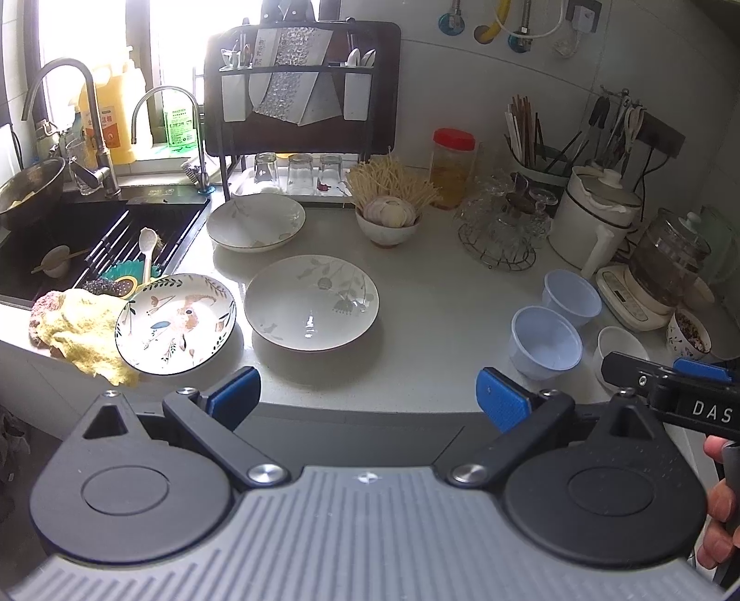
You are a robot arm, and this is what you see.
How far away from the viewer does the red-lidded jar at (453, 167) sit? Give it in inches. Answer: Somewhere near 27.8 inches.
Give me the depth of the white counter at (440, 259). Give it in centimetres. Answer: It's about 62.5 centimetres away.
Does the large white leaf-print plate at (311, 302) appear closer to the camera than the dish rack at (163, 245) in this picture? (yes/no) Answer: yes
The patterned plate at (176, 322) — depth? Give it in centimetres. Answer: Somewhere near 44.7 centimetres.
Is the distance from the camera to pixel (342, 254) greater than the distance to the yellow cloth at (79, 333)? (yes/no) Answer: yes
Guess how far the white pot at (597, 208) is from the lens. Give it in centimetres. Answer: Approximately 56.4 centimetres.
